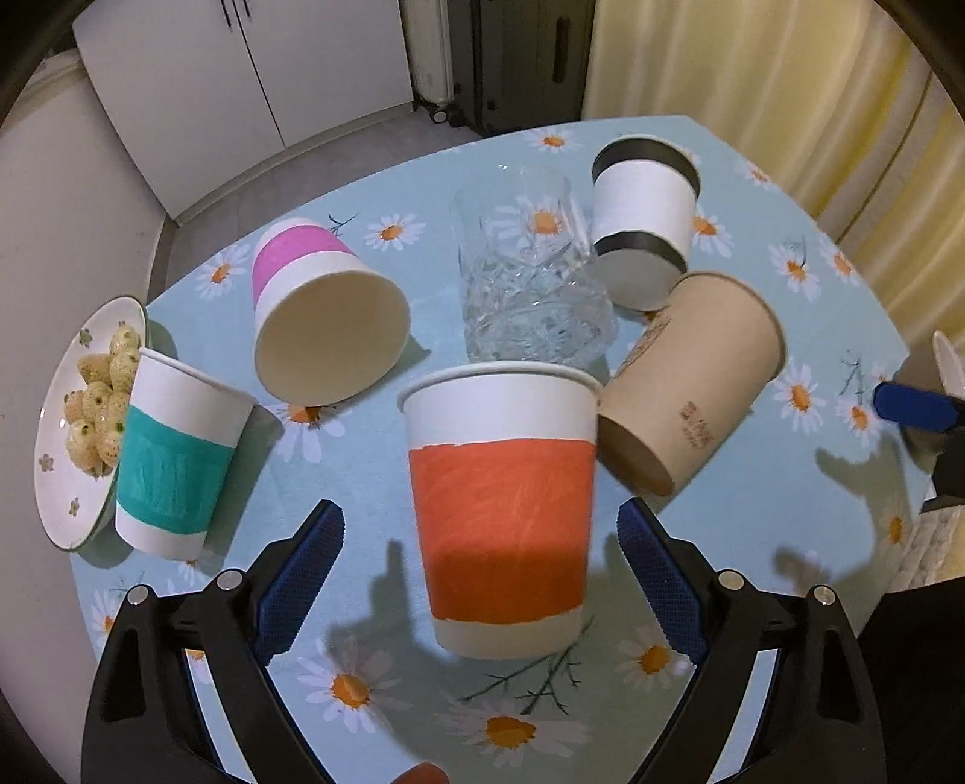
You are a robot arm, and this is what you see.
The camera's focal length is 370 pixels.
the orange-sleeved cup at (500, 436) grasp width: 6 centimeters
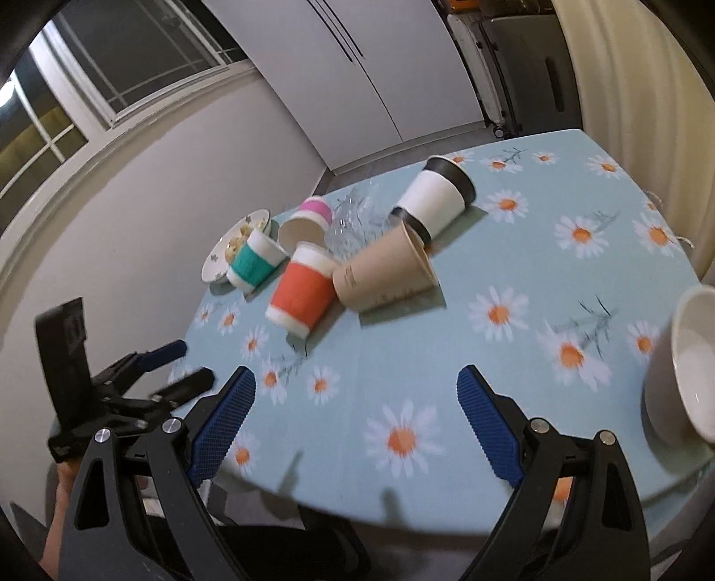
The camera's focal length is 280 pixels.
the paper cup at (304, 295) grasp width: 6 centimeters
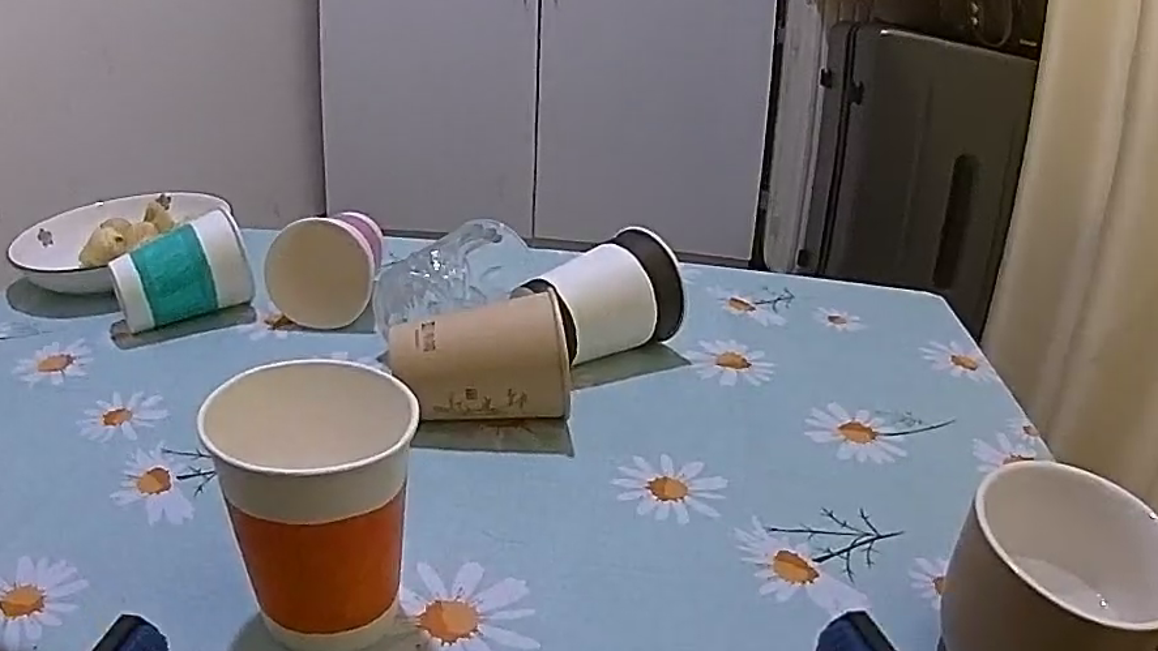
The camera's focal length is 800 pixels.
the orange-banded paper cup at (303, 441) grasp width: 6 centimeters
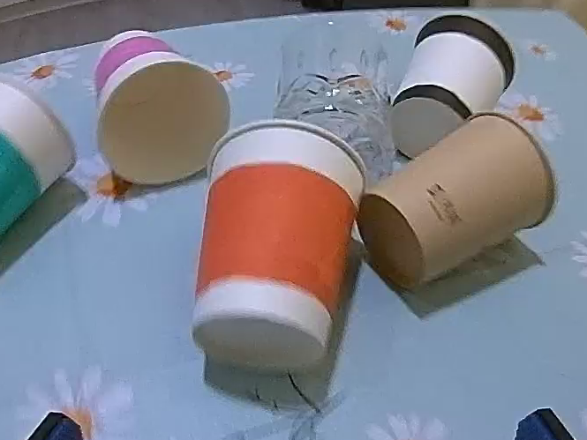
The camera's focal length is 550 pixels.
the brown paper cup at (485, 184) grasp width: 6 centimeters
